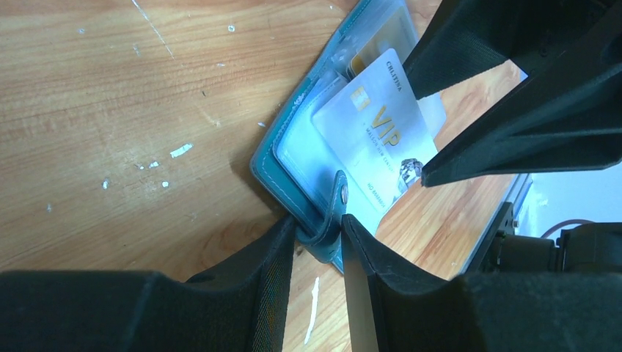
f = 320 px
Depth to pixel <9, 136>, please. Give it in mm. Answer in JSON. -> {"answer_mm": 81}
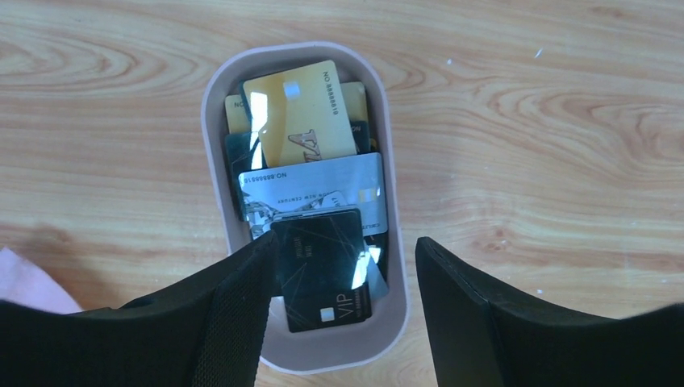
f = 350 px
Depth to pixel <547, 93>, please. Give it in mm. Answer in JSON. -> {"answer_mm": 244}
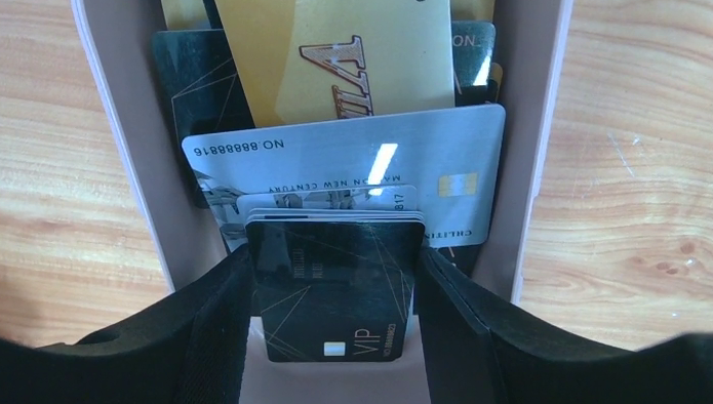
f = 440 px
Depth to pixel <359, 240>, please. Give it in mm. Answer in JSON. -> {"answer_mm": 137}
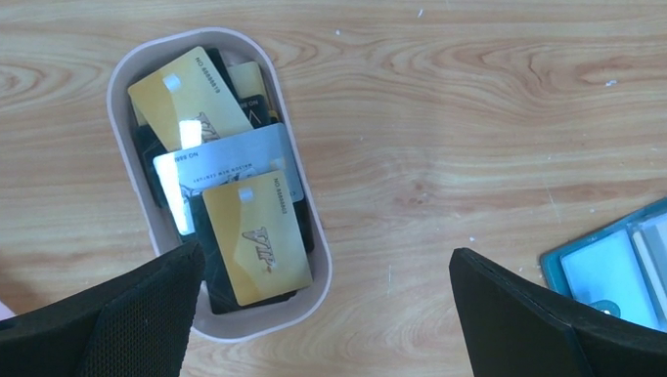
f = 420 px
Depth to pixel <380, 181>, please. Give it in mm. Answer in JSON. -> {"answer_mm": 314}
